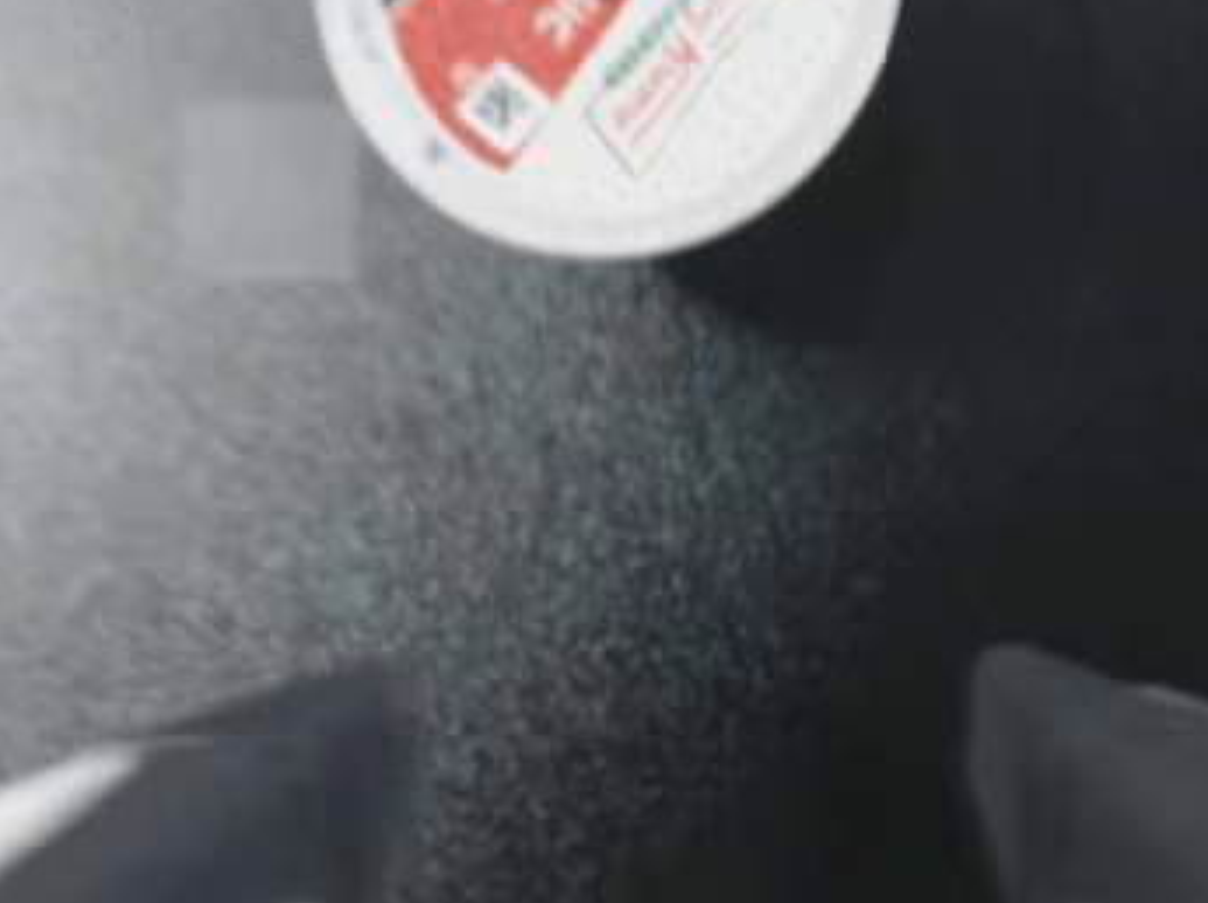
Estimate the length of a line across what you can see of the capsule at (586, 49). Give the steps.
Physical size ≈ 4.8 cm
Edge pixels: (327, 49), (887, 49)
Size in the image = 887 − 327 = 560 px
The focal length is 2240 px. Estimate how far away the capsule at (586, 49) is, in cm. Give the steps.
Depth = focal length × physical size / size in the image = 2240 × 4.8 / 560 = 19.2 cm
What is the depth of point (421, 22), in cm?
19.4
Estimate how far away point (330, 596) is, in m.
0.231
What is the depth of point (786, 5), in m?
0.191
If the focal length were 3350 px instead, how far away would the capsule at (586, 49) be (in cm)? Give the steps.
Depth = focal length × physical size / size in the image = 3350 × 4.8 / 560 = 28.7 cm
